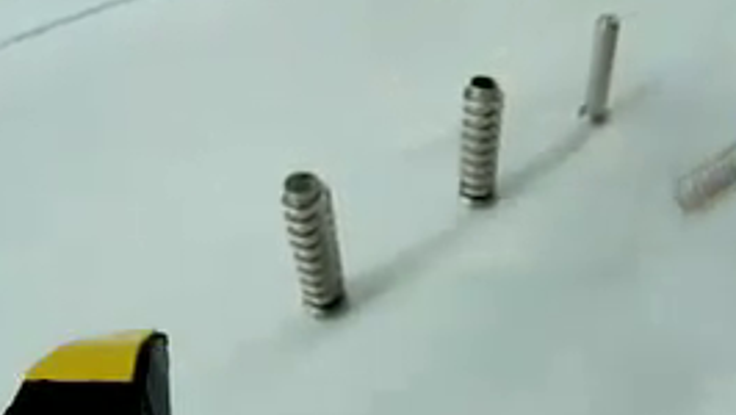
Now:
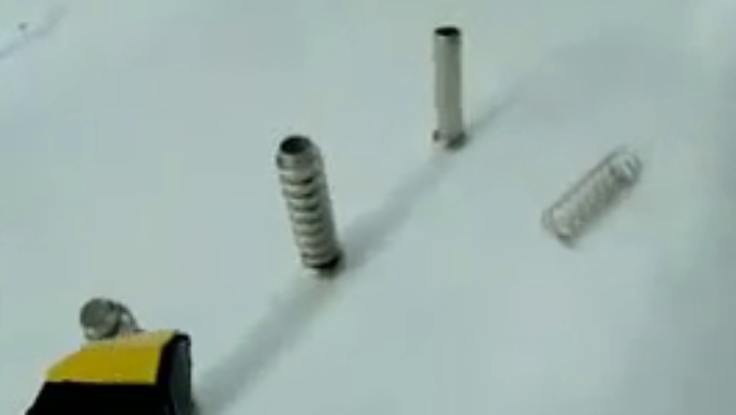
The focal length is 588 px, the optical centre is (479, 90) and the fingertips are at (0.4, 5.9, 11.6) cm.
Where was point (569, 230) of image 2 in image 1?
[694, 203]
